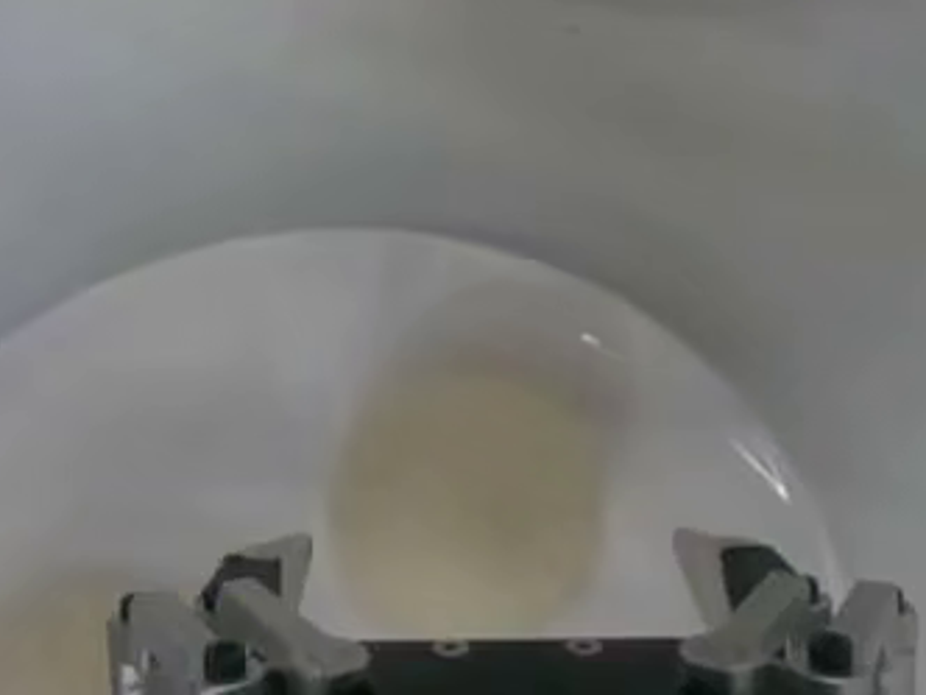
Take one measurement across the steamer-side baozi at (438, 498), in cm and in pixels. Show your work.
True size: about 8.2 cm
Edges: (330, 490), (600, 510)
Apparent size = sqrt((600 - 330)^2 + (510 - 490)^2) = 271 px
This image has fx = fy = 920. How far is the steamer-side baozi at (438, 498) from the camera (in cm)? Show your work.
Distance from the camera = focal length * true size / apparent size = 920 * 8.2 / 271 = 27.8 cm
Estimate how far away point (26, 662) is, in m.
0.247
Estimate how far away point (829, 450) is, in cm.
30.4
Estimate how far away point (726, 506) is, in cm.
28.1
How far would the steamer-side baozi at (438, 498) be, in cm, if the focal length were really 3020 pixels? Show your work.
Distance from the camera = focal length * true size / apparent size = 3020 * 8.2 / 271 = 91.4 cm
